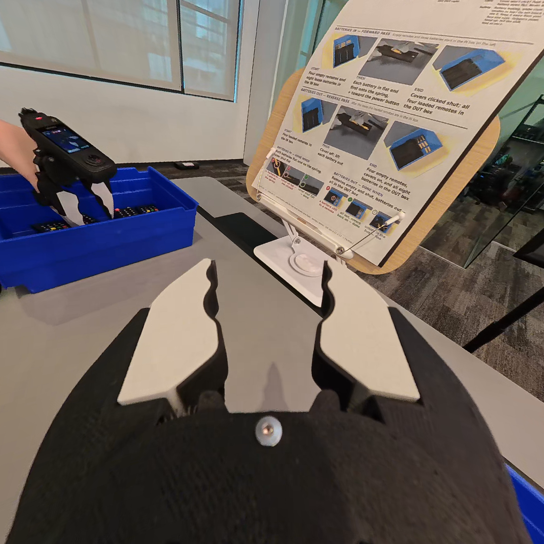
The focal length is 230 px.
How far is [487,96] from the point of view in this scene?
0.830ft

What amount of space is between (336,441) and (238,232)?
0.566 meters

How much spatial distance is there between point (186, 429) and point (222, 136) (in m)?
3.640

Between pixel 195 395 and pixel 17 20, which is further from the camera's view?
pixel 17 20

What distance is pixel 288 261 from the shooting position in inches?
20.75

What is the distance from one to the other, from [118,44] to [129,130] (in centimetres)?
66.0

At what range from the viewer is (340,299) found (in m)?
0.094

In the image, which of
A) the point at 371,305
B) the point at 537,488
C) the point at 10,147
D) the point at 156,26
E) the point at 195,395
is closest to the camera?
the point at 195,395

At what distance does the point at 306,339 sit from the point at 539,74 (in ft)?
22.865

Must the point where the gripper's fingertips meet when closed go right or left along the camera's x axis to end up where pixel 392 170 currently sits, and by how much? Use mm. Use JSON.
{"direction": "right", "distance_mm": 165}

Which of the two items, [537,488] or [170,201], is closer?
[537,488]

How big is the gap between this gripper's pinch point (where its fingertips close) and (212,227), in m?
0.473

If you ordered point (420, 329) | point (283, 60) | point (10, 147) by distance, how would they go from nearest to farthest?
1. point (10, 147)
2. point (420, 329)
3. point (283, 60)

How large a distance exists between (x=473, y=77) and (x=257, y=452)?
0.411 meters

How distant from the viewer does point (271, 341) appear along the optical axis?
36.2 cm

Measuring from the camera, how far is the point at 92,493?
42 mm

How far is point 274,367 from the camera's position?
1.087 ft

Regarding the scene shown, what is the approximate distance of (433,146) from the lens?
0.282 meters

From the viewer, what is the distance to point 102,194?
43.0cm

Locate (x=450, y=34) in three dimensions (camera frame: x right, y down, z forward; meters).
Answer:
(0.220, -0.294, 0.282)

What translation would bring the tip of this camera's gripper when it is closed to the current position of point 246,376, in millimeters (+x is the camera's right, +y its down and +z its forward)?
(-33, 150, 168)

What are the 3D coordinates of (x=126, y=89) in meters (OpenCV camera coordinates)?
(-1.392, -1.750, 2.184)

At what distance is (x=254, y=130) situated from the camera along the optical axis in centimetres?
319.5

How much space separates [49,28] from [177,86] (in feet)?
3.353

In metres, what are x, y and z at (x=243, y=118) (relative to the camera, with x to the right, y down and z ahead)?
(-0.400, -2.134, 3.174)

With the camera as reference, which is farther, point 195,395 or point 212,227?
point 212,227

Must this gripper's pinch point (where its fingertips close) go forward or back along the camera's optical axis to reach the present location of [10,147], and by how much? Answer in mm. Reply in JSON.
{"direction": "forward", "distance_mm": 181}
